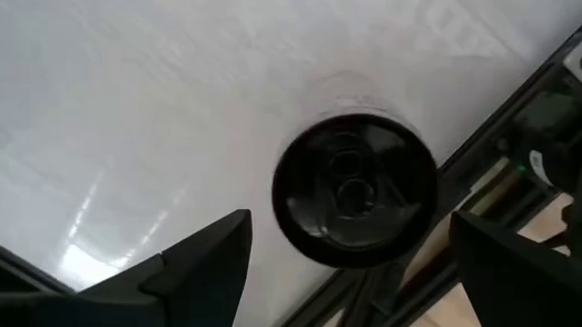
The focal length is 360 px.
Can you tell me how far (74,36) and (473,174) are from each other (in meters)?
0.275

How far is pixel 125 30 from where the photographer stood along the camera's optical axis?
0.232 meters

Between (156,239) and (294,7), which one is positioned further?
(156,239)

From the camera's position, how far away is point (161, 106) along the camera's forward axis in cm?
24.4

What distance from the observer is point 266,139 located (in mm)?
243

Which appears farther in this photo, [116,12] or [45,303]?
[116,12]

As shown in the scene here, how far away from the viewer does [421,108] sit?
22.8 centimetres

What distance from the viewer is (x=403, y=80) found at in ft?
0.733

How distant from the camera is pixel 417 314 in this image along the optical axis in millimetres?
285

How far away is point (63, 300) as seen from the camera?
41 mm

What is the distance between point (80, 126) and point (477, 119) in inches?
10.46

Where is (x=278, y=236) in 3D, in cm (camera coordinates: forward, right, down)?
(26.2, -0.8, 5.2)

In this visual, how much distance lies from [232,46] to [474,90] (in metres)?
0.156

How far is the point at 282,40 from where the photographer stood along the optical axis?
22.3cm

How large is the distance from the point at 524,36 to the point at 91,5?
10.52 inches

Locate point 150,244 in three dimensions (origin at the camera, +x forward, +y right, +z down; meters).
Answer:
(0.276, -0.104, 0.060)

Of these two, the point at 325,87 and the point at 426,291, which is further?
the point at 426,291
